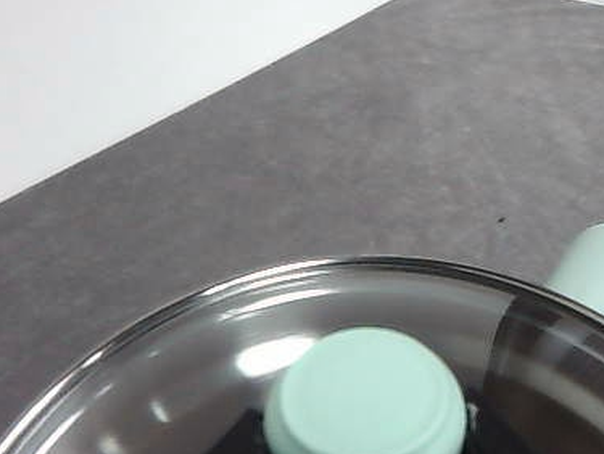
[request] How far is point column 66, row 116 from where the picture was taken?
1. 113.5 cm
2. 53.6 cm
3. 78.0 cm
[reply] 2
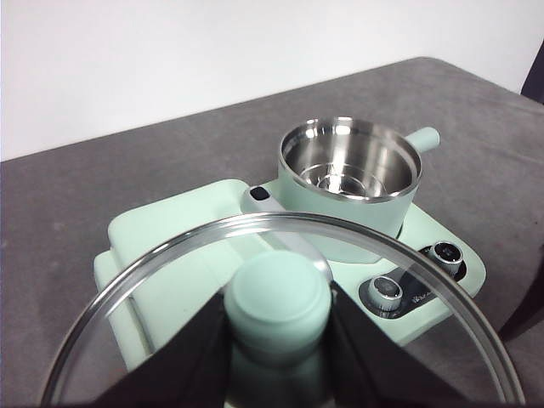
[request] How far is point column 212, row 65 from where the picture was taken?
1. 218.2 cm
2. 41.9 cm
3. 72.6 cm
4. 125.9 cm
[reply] 3
